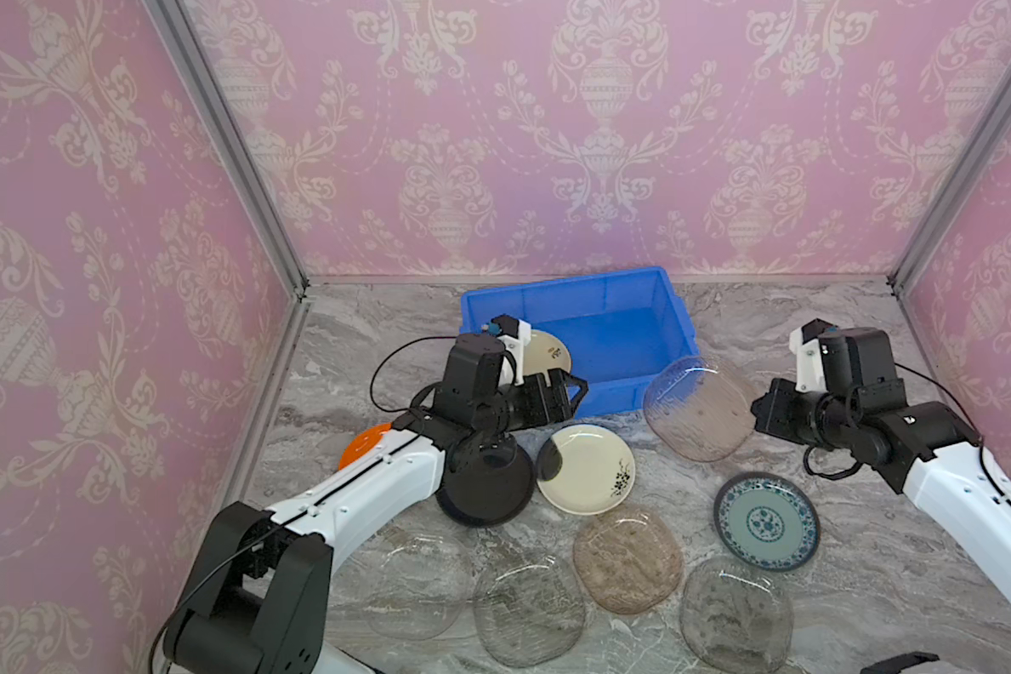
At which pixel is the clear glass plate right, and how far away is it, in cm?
(729, 603), 84.9 cm
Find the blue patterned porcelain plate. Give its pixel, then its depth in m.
(763, 520), 0.921 m
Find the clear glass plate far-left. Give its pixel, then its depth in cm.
(422, 595), 86.1 cm
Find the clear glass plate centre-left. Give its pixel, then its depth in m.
(530, 613), 0.845 m
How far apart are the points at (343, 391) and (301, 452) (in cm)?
12.5
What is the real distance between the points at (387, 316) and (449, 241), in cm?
18.4
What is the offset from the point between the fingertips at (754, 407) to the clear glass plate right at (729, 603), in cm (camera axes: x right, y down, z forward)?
-2.8, 26.6, 1.8
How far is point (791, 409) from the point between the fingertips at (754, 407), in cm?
10.8
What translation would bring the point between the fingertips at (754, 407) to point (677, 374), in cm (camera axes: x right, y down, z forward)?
-9.5, -4.0, 3.9
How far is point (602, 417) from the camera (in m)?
1.037
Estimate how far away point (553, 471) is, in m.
0.973
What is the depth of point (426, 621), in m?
0.841
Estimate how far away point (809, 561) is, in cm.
87.6
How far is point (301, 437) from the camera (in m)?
1.023
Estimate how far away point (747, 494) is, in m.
0.949
